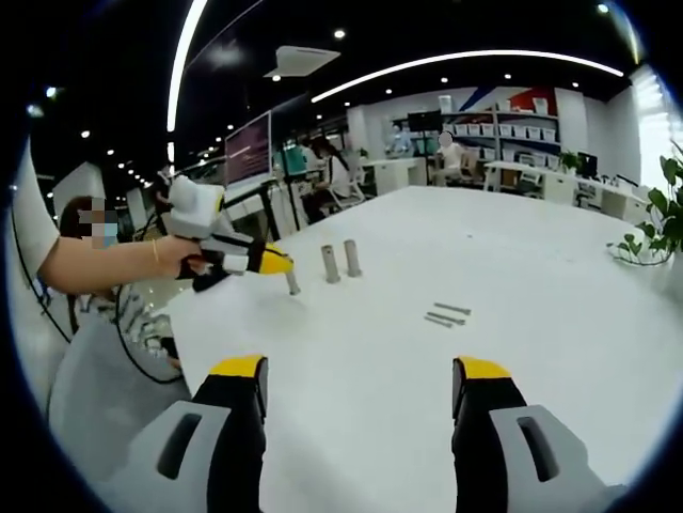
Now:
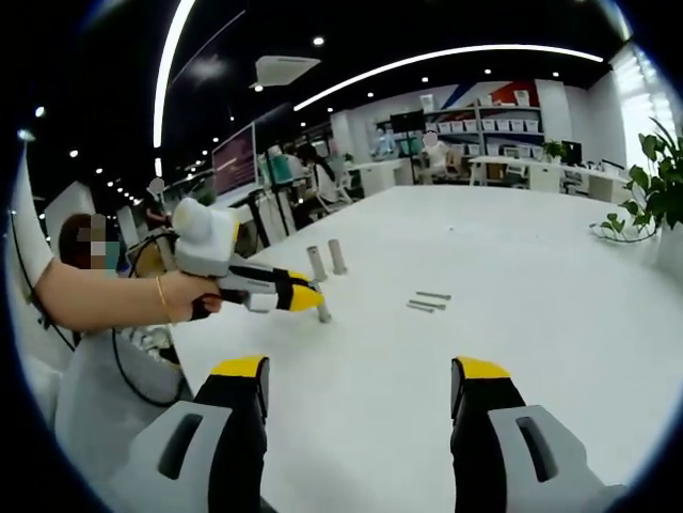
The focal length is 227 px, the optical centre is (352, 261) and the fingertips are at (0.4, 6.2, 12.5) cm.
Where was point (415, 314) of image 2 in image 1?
[433, 327]
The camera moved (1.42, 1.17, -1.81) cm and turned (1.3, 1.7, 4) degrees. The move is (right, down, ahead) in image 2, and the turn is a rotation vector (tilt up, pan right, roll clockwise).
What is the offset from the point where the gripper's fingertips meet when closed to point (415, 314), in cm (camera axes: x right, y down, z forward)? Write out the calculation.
Same point in image 1: (433, 327)
Lens distortion: too large to triangulate
Depth ≈ 28.3 cm
Right of the camera ≈ 8.2 cm
Down from the camera ≈ 7.0 cm
Offset = (right, down, depth) - fingertips = (8.2, 7.0, 28.3) - (0.4, 6.2, 12.5) = (7.8, 0.8, 15.8) cm
Is that point where the fingertips would close? no
